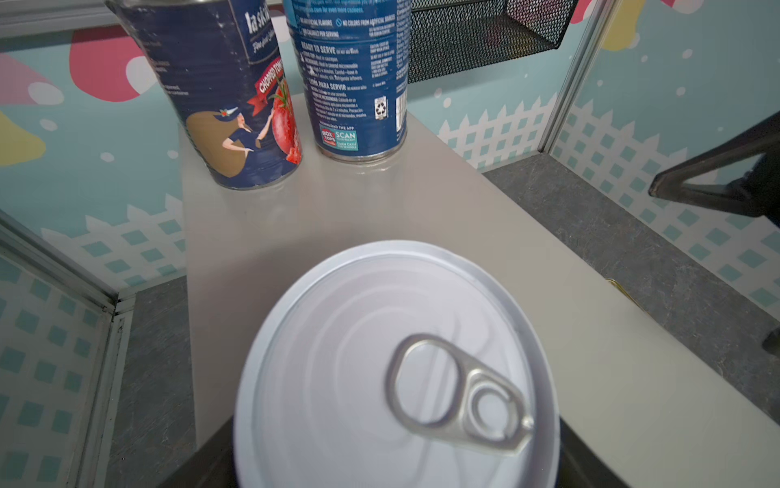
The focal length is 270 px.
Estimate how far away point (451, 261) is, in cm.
8.7
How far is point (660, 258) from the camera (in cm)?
59.9
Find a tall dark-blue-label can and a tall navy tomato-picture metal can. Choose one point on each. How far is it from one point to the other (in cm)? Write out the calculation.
Tall dark-blue-label can: pixel (350, 36), depth ~ 16.0 cm
Tall navy tomato-picture metal can: pixel (209, 46), depth ~ 14.2 cm
Offset across the image ~ 7.3 cm
Depth offset = 16.0 - 14.2 = 1.8 cm
Straight-line distance = sqrt(offset across the image**2 + depth offset**2) = sqrt(7.3**2 + 1.8**2) = 7.5 cm
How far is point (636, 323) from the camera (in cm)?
13.9
